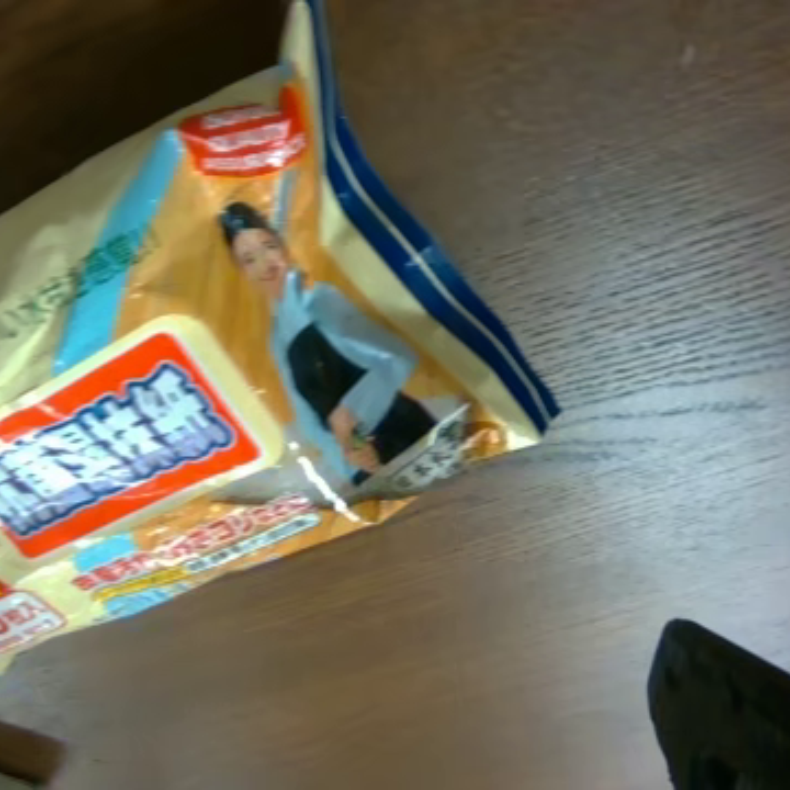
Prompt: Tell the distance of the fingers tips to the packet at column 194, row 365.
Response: 84mm

